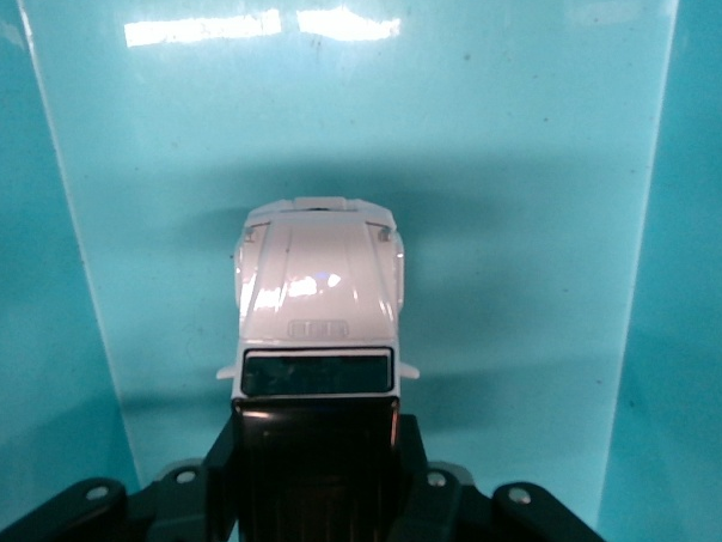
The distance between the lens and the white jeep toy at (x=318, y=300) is 12.7 centimetres.
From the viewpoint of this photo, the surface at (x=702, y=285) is 15.8 centimetres away.
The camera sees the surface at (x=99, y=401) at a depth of 17.9 centimetres.
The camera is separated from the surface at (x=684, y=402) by 16.9 centimetres.
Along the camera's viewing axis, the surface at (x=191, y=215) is 16.9 centimetres out.
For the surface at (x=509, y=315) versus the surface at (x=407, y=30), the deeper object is the surface at (x=509, y=315).
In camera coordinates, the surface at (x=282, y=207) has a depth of 13.9 centimetres.
